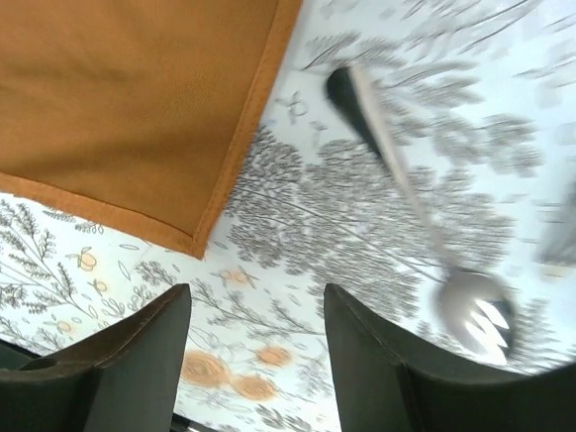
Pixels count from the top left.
The napkin at <112, 99>: left or right of the hand?
Left.
how far ahead along the gripper direction is the napkin at <112, 99>
I need it in cm.
7.3 centimeters.
State the distance between the gripper fingertips and the spoon at <475, 309>. I need it in cm.
11.9 centimeters.
